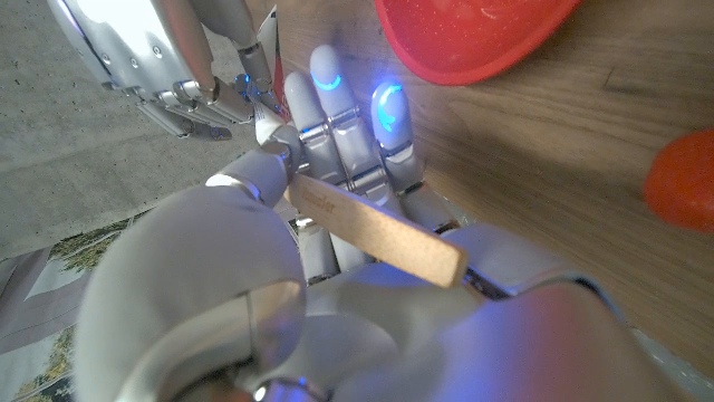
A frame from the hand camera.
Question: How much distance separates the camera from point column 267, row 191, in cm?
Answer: 8 centimetres

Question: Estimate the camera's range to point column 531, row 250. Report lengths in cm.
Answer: 7 centimetres

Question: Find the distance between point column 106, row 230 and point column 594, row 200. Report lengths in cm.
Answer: 108 centimetres

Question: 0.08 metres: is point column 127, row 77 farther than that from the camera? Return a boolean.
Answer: True

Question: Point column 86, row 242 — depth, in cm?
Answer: 72 centimetres

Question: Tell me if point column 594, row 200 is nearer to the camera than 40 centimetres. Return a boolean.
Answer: True

